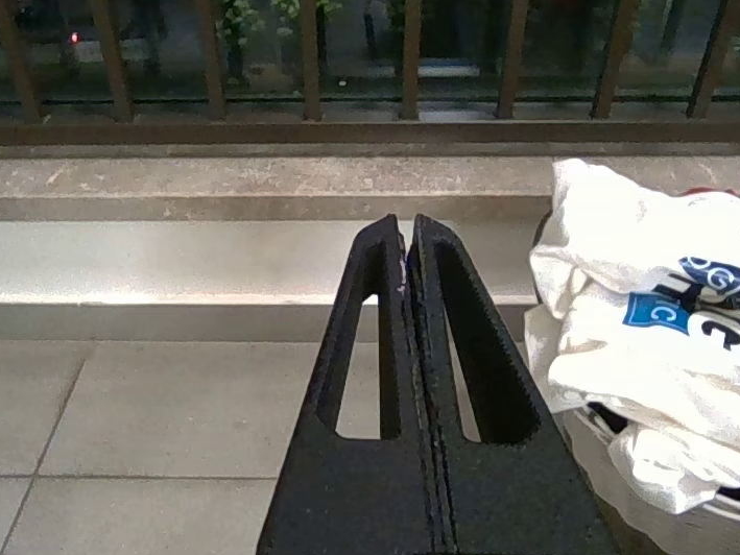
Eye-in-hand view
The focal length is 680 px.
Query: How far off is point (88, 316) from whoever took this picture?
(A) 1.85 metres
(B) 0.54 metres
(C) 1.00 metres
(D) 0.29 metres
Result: C
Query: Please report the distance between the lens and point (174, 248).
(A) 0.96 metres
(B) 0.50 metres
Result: A
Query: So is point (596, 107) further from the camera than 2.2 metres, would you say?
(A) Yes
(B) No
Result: B
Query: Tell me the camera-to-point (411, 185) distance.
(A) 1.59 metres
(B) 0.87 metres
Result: B
